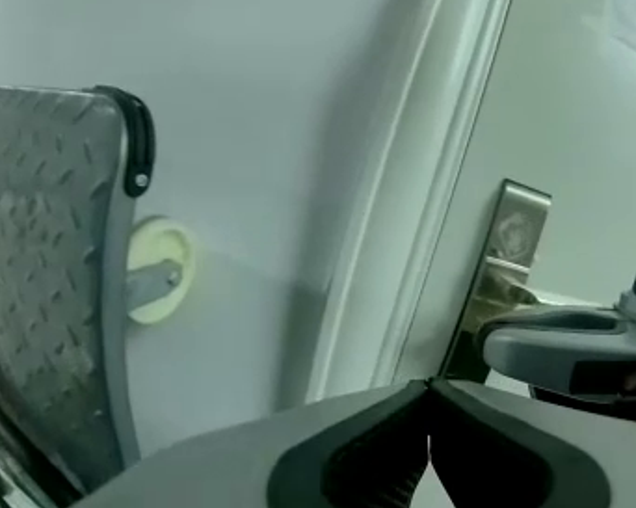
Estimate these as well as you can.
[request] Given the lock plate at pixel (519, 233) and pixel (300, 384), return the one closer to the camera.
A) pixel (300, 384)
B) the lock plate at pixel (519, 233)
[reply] B
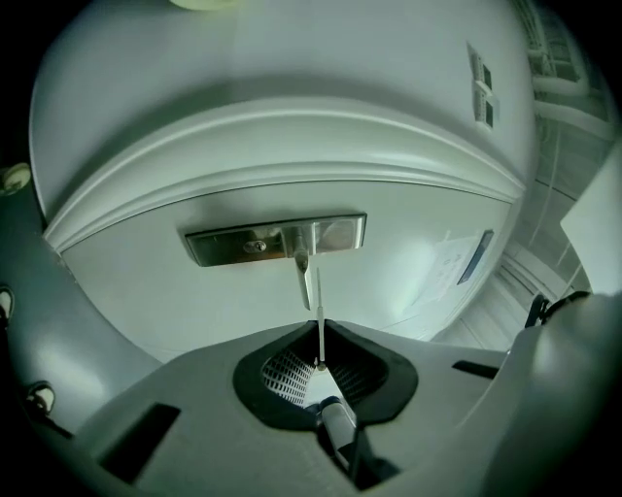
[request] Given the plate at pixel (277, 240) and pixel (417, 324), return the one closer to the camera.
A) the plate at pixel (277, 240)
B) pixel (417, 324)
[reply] A
